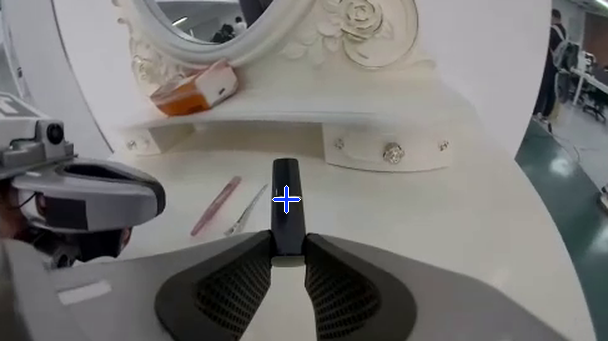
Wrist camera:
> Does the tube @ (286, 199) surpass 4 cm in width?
no
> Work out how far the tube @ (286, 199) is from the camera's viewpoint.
12.1 cm
